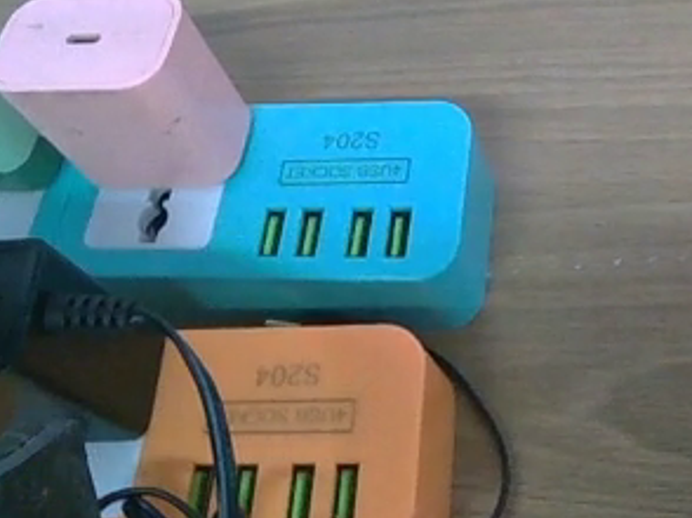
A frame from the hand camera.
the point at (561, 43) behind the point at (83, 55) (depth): 5.4 centimeters
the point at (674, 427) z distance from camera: 20.7 centimeters
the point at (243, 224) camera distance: 22.8 centimeters
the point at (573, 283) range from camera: 22.9 centimeters
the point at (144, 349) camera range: 20.9 centimeters
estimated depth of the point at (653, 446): 20.7 centimeters
